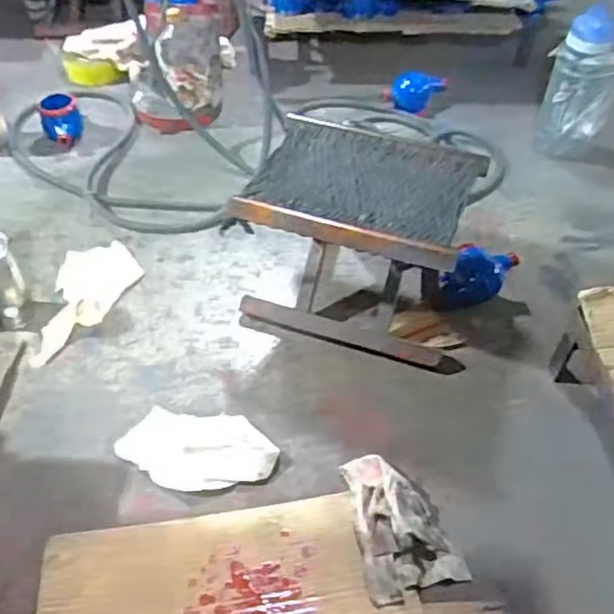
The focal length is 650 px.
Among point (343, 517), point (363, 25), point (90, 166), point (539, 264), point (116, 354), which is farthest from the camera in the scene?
point (363, 25)

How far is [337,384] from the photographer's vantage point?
1001 mm

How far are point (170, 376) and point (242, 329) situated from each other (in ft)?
0.482

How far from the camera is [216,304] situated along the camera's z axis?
1.118 m

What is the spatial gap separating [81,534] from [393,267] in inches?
22.99

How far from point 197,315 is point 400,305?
1.133 ft

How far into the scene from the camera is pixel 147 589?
776mm

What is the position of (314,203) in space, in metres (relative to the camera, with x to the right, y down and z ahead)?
(0.011, -0.154, 0.963)

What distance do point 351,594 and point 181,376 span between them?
413 millimetres

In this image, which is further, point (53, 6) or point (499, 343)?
point (53, 6)

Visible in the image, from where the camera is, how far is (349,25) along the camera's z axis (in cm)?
155.7

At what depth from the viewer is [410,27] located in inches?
63.45

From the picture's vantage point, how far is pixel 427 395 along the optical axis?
3.217 feet

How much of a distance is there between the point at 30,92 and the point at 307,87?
699 millimetres

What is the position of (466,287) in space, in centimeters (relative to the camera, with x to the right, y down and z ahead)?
(27.5, -3.3, 111.6)

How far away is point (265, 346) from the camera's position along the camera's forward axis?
1061mm

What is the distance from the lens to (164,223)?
1.255 metres

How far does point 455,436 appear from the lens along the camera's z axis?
36.50 inches

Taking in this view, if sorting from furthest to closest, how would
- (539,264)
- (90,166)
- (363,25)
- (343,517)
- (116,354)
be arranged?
(363,25), (90,166), (539,264), (116,354), (343,517)

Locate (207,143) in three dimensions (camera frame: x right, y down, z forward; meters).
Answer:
(-0.218, -0.357, 1.421)

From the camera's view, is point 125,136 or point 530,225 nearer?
point 530,225

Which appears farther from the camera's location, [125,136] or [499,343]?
[125,136]

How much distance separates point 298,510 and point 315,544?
0.051 meters
